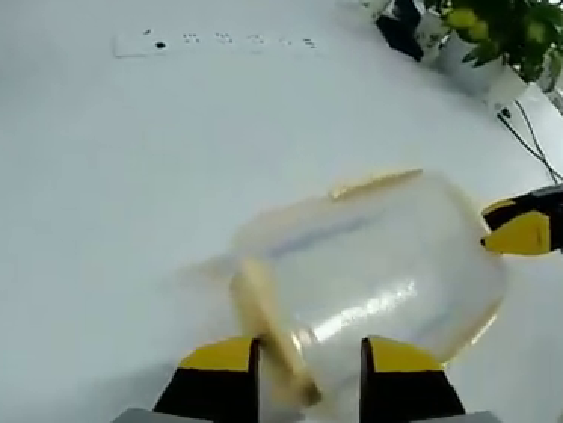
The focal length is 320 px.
**What's the range from the camera to the point at (420, 104)? Report lengths in inches. Format: JSON**
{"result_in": 16.6}

**Do you think the potted plant near (498, 3) or the point at (82, 49) is closer to the camera? Format: JSON**
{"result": "point at (82, 49)"}

**The power strip near (215, 43) closer than 6.6 inches to the lens? Format: JSON**
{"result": false}

**Is the point at (453, 32) or the point at (279, 133) the nearer one? Format: JSON**
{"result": "point at (279, 133)"}

**What's the depth of the point at (224, 310) in this frame? Report lengths in inches. Format: JSON**
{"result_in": 7.4}

**what is distance between the power strip near (215, 43) and the potted plant near (498, 3)
Report lengths in inches. Format: JSON**
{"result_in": 18.9}

**Estimate depth: the point at (201, 163). Report lengths in inches. Format: JSON**
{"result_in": 9.4}

